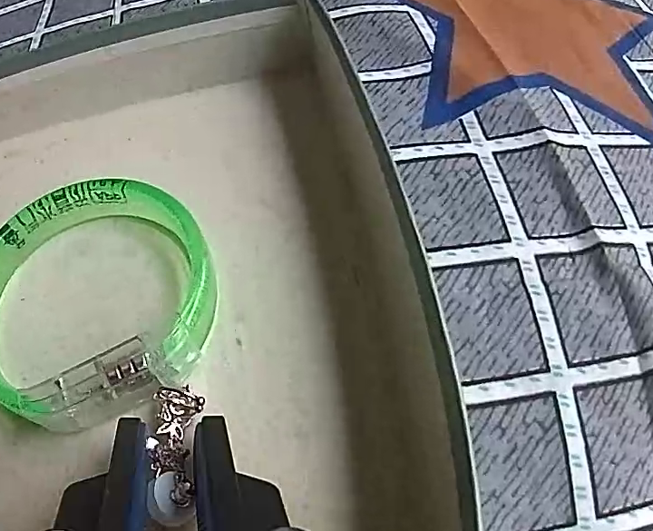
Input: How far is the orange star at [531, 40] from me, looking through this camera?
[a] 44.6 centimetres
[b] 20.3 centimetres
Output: [b]
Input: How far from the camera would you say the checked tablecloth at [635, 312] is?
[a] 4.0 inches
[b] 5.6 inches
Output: [b]
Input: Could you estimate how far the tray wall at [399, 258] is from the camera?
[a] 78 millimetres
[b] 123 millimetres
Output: [b]
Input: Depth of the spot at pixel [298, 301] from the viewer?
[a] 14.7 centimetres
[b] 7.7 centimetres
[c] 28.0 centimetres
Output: [a]
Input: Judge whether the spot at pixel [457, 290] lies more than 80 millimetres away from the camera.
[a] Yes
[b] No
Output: [a]
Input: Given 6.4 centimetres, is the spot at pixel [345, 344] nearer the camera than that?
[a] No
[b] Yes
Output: [a]
